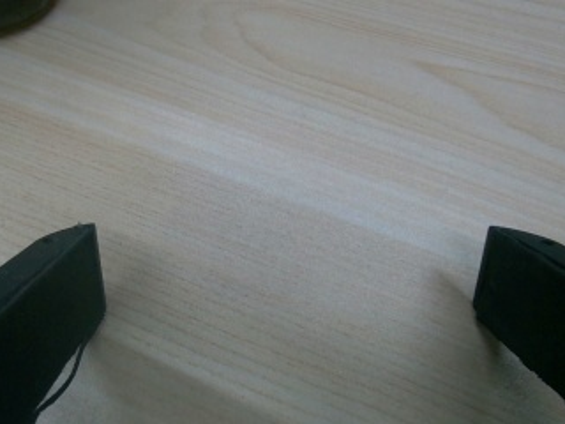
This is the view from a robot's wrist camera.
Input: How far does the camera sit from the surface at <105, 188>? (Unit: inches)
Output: In camera coordinates, the surface at <105, 188> has a depth of 4.4 inches.
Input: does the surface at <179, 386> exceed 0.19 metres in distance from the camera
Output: No
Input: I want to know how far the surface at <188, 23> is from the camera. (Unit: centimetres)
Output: From where the picture was taken, the surface at <188, 23> is about 14.5 centimetres away.
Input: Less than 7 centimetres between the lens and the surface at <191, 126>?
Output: No
